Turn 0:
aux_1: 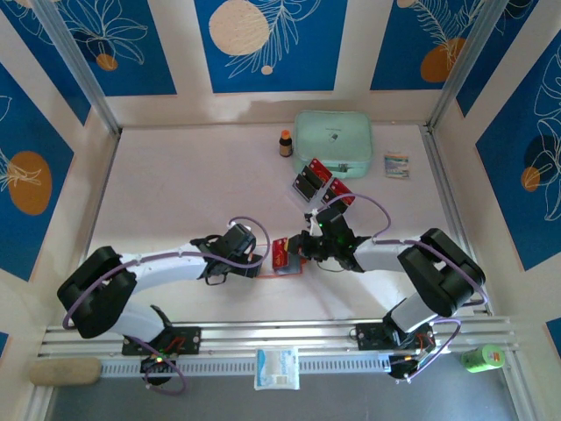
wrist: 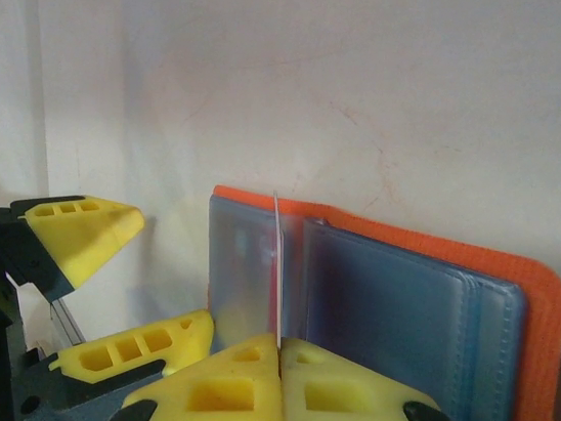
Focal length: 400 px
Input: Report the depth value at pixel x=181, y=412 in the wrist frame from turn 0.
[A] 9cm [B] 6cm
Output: B
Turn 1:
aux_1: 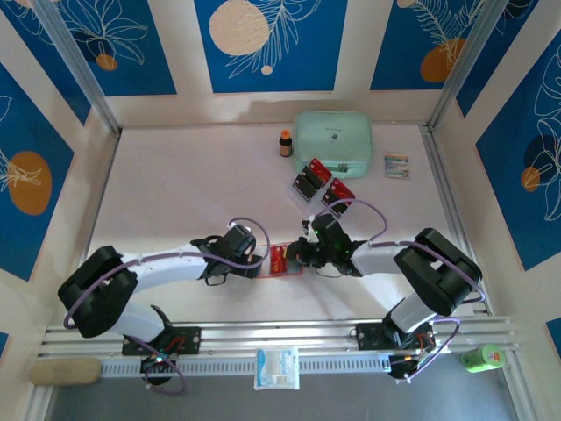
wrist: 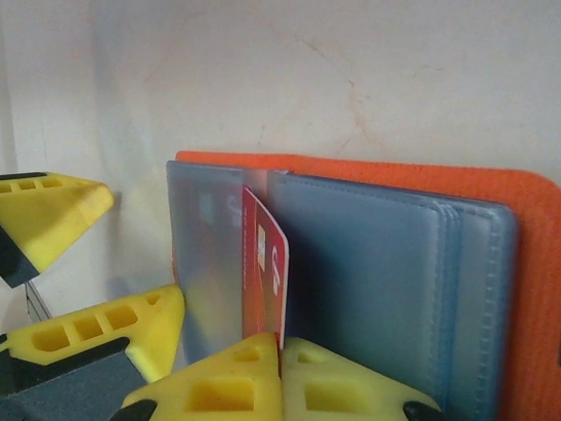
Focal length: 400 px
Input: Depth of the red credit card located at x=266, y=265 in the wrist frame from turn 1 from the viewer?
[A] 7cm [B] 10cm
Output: B
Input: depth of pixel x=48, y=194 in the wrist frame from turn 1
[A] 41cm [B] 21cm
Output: B
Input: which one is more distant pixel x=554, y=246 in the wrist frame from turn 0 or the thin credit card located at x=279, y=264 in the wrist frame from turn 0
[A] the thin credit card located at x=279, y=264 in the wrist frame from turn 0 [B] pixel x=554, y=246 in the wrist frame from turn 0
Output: A
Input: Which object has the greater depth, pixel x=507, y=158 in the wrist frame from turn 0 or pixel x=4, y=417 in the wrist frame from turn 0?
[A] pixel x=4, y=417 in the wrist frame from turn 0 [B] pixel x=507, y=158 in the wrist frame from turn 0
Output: A
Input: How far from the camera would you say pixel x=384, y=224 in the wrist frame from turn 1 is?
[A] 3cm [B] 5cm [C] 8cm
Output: C
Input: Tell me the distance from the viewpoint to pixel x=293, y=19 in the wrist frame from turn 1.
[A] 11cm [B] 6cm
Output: A
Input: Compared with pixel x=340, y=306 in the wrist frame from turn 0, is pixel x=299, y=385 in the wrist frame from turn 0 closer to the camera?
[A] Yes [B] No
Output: A
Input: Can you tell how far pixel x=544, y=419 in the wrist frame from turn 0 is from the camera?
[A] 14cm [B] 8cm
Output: B
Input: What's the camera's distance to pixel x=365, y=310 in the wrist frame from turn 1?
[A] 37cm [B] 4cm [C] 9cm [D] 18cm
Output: C
